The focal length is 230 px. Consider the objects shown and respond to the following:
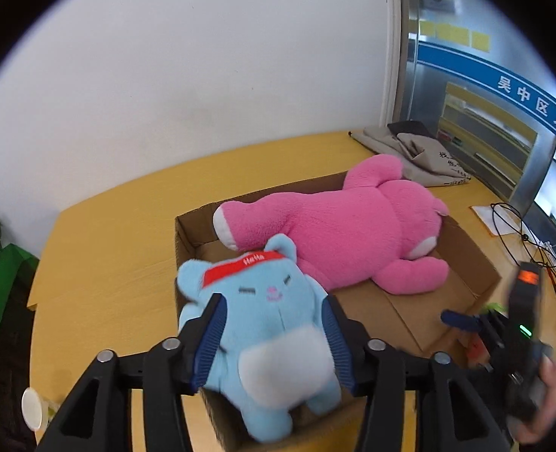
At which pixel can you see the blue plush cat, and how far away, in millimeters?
(268, 339), 156 millimeters

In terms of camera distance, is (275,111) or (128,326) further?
(275,111)

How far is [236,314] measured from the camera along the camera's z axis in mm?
191

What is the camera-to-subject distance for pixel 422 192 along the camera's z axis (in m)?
0.32

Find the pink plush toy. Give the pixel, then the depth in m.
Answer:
(352,233), 0.293 m

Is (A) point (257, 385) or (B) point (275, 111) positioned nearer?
(A) point (257, 385)

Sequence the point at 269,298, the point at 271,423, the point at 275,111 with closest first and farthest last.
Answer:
the point at 271,423 < the point at 269,298 < the point at 275,111

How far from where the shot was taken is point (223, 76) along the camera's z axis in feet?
1.77

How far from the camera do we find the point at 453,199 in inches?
19.77

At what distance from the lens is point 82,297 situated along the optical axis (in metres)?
0.32

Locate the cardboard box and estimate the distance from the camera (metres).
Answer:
(469, 256), 0.299 metres

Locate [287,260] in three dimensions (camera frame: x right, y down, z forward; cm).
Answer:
(1.0, 3.6, 24.3)

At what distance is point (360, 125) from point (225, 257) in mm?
759

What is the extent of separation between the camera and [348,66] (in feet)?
2.09

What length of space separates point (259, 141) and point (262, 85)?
0.609 ft

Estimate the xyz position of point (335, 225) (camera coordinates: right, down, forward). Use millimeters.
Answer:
(74, -1, 295)

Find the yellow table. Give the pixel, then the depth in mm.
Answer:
(121, 218), 483 mm

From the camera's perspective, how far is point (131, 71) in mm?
417

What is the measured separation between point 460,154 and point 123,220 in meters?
1.11

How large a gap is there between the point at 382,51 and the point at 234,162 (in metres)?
0.69

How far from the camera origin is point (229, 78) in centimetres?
55.0
